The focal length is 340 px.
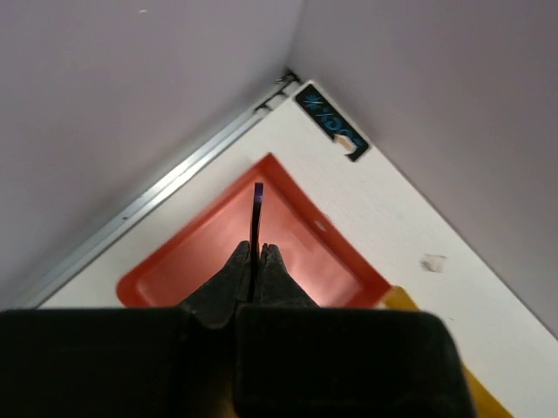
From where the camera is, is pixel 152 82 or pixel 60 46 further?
pixel 152 82

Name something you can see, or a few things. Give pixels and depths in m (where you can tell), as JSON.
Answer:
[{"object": "thin dark utensil", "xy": [257, 217]}, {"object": "red-orange tray", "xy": [174, 262], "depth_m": 0.371}]

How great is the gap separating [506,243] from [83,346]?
0.436 metres

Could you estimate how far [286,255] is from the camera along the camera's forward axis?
0.389 meters

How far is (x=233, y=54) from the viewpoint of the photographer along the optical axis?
309 mm

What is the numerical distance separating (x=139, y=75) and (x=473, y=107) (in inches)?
10.45

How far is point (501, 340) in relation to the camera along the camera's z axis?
40.9 cm

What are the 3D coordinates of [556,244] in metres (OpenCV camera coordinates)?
(0.268, 0.030, 0.319)

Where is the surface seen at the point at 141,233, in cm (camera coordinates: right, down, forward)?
(-14.3, 2.4, 37.4)

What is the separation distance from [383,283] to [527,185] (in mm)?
155

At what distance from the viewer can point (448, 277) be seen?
1.354ft

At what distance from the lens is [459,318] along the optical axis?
1.334 ft

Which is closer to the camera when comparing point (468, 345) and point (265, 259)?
point (265, 259)

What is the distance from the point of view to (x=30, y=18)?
151mm

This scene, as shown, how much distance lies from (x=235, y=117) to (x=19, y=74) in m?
0.273

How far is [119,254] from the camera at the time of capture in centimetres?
36.7

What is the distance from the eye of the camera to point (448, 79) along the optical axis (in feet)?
0.928

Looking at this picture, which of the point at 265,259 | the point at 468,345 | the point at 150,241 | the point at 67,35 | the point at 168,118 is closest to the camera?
the point at 265,259
